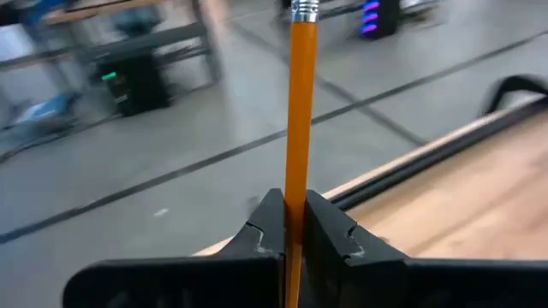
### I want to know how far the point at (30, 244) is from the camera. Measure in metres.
Maybe 1.57 m.

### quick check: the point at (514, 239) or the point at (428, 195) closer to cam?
Going with the point at (514, 239).

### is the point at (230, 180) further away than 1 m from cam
yep

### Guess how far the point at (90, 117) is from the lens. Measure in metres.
Its depth is about 2.70 m.

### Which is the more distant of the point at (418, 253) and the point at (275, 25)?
The point at (275, 25) is further.

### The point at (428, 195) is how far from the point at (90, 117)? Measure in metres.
Straight line: 3.11 m.

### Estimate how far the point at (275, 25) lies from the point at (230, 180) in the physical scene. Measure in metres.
The distance is about 3.35 m.

